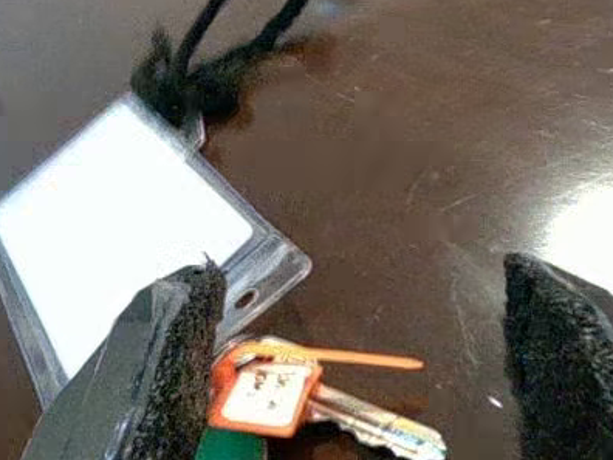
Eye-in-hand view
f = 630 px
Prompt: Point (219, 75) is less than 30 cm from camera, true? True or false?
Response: true

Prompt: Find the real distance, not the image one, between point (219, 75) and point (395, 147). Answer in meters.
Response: approx. 0.060 m

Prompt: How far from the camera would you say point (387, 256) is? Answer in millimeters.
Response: approx. 128 mm

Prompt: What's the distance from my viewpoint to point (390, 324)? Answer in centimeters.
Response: approx. 11.9 cm

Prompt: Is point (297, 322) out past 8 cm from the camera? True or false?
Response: true

